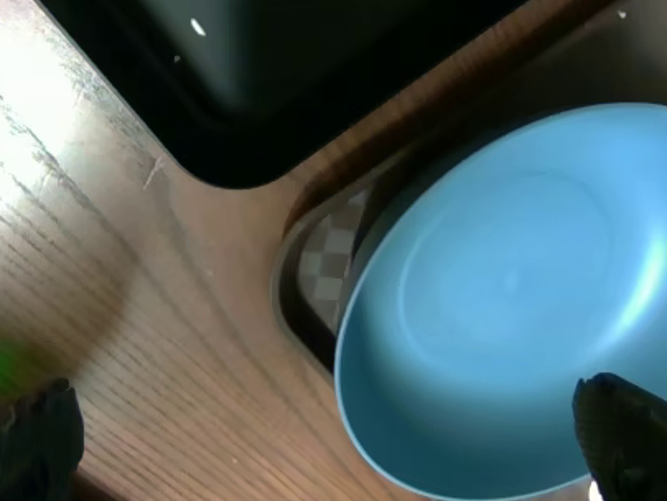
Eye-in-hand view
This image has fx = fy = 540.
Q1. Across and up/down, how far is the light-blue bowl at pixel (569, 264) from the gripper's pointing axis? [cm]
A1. 12.4 cm right / 6.9 cm down

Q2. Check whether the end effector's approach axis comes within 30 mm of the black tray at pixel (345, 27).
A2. no

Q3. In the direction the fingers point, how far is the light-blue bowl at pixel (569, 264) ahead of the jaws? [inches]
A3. 6.4 in

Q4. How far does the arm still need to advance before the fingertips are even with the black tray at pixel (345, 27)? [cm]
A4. 14.2 cm

